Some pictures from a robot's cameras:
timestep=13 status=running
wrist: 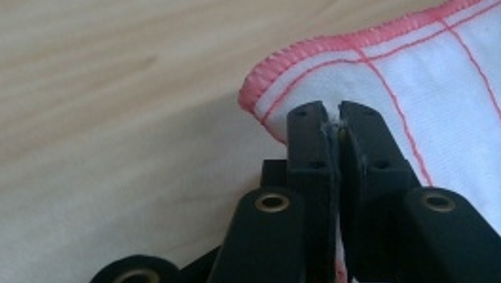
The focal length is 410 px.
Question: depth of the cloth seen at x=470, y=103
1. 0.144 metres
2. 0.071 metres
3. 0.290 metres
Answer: 1

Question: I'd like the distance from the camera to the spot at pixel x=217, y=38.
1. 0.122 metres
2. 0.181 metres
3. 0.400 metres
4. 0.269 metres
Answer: 2

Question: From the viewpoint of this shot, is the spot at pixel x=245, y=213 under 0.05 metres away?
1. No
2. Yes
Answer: 1

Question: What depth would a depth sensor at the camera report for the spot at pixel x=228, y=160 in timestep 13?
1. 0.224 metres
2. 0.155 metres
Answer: 2

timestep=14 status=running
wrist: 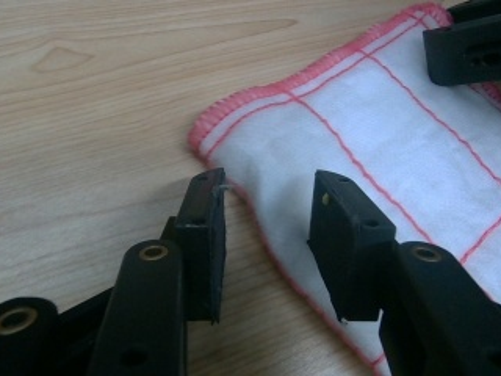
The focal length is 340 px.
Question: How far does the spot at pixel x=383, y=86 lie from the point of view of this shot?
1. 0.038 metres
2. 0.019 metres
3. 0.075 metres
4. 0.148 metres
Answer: 4

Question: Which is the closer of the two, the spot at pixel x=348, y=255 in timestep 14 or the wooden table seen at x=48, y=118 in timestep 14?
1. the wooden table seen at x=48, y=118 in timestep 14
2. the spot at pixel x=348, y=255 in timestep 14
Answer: 2

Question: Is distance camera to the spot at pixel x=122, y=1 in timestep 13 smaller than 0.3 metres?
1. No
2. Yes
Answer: 2

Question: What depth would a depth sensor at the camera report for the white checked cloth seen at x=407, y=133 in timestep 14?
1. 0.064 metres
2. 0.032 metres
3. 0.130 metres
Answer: 3

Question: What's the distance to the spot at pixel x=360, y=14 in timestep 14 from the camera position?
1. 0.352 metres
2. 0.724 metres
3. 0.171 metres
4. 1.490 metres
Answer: 3

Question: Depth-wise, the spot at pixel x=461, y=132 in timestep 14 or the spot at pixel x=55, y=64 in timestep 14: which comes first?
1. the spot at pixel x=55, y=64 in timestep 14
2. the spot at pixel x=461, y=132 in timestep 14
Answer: 1

